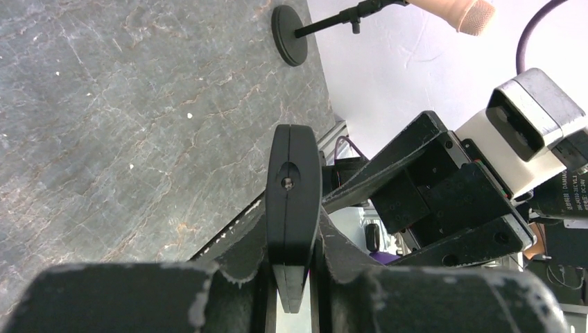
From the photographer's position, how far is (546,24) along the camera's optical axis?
1.933 ft

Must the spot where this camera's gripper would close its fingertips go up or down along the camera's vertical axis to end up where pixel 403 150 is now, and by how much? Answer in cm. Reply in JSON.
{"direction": "up", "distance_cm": 3.1}

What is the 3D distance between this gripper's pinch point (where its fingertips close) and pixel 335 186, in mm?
418

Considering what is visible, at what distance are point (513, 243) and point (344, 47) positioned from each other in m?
0.684

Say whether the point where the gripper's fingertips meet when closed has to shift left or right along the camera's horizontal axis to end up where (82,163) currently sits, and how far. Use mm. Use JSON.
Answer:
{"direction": "left", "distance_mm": 184}

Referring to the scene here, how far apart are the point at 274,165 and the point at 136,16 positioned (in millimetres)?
321

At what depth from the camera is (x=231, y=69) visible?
0.437m

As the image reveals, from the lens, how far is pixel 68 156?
0.807 ft

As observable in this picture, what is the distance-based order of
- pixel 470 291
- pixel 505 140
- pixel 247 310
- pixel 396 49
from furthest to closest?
pixel 396 49
pixel 505 140
pixel 247 310
pixel 470 291

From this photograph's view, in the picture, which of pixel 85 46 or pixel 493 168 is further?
pixel 85 46

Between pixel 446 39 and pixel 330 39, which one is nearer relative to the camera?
pixel 446 39

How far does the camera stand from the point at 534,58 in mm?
617

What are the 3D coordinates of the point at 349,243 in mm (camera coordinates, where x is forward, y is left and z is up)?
(91, -16, -24)

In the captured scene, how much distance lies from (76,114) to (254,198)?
0.258 metres

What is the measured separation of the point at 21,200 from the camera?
0.217 metres

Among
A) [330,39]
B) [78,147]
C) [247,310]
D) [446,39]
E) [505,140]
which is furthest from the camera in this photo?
[330,39]

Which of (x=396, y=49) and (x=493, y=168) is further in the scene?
(x=396, y=49)

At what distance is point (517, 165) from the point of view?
0.638 feet

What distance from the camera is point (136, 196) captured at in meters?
0.295

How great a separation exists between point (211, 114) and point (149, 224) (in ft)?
0.528

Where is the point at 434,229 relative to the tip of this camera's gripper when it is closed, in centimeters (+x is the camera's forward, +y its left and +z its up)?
(7.1, -10.3, -2.7)

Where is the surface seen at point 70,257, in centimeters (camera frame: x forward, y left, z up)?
(24.1, 18.6, -7.4)

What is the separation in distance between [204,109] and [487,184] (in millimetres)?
323

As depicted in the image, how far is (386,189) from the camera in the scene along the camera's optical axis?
0.241m

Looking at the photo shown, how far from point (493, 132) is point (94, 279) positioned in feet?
0.775

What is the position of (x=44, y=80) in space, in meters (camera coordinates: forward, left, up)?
(0.235, 0.202, 0.069)

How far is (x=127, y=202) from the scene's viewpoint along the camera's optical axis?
28.7cm
